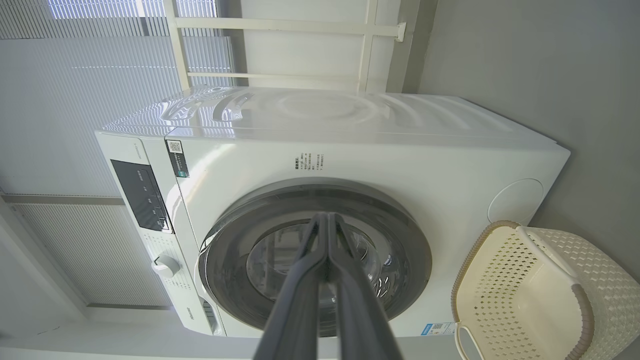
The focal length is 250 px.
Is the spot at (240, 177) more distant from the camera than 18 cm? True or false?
True
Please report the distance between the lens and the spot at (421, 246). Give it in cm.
~42.9 cm
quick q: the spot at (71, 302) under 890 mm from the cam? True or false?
False
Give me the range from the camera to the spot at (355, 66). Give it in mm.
~1025 mm
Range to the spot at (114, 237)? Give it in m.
~1.258 m
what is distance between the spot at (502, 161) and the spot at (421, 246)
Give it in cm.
~19.3 cm
